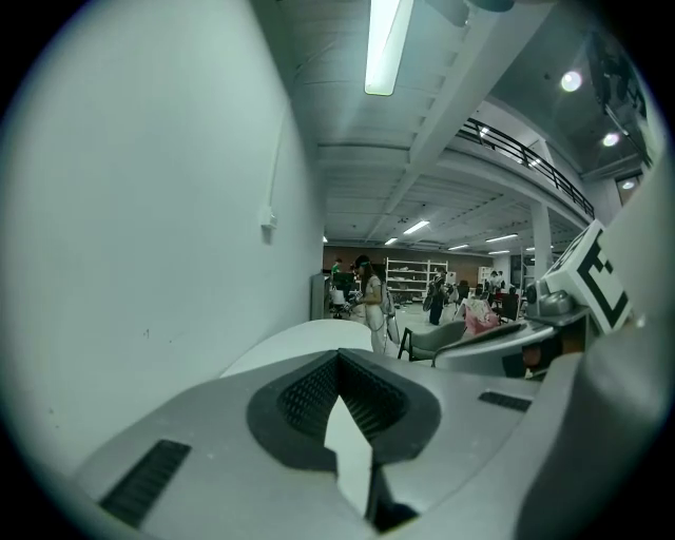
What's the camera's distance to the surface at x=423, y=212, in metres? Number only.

3.39

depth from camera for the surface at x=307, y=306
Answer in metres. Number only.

1.63

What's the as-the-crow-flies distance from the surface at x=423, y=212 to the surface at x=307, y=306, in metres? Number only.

3.45

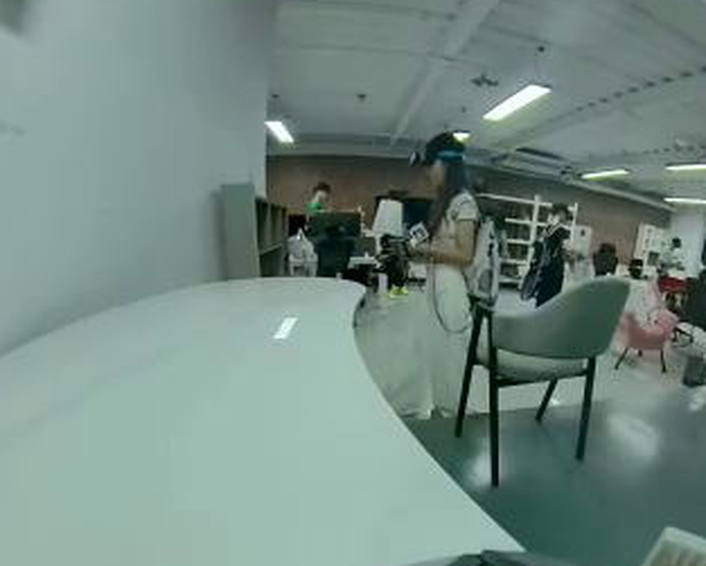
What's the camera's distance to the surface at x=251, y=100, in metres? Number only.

1.89

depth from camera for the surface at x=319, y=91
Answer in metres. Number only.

4.24

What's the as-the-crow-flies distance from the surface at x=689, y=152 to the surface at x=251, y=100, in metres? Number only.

5.35

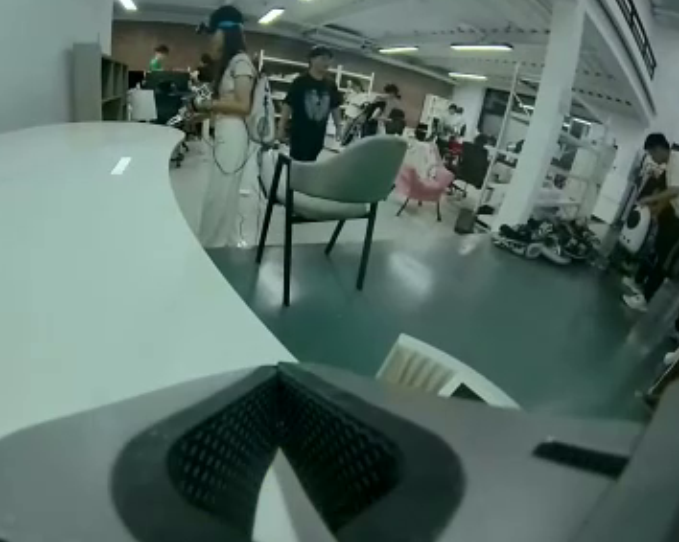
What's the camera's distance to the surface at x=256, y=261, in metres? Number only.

1.48

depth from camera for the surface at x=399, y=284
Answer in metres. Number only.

1.70

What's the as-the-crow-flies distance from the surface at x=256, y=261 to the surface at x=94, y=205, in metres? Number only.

1.29

